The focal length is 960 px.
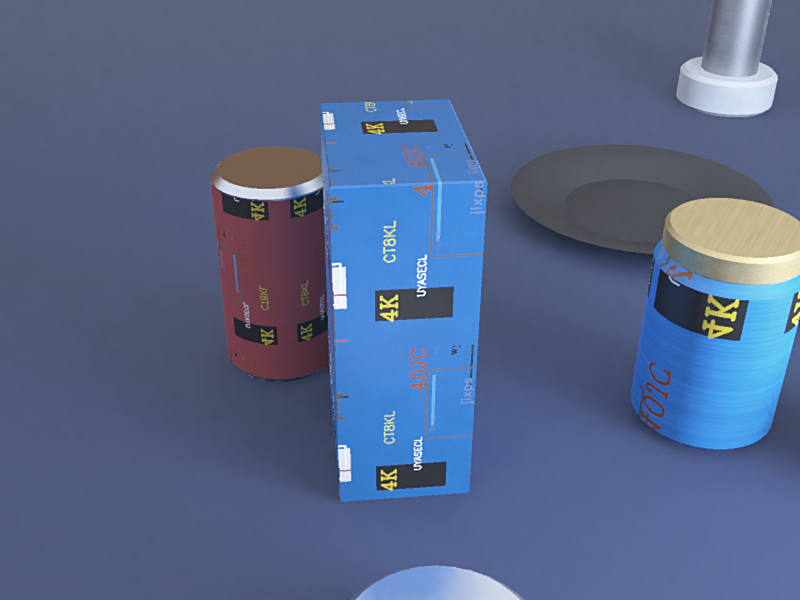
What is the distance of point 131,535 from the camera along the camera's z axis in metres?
0.451

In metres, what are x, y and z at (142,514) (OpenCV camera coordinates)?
(-0.124, 0.104, 0.463)

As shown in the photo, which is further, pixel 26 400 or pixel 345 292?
pixel 26 400

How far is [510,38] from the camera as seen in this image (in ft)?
3.814

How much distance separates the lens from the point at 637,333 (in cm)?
60.3

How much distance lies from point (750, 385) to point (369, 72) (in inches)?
26.43

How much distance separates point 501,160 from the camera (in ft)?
2.753

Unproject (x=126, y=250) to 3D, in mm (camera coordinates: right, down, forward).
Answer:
(-197, -36, 692)

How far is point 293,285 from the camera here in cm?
52.1

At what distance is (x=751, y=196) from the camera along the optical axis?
74.4cm

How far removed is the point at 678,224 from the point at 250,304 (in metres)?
0.230

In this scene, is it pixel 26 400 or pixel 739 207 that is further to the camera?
pixel 26 400

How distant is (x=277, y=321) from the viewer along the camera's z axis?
20.88 inches

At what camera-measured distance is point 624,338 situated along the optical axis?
598 mm

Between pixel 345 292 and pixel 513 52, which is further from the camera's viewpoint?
pixel 513 52

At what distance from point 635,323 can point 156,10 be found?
0.895m

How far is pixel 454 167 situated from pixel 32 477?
26.8 cm
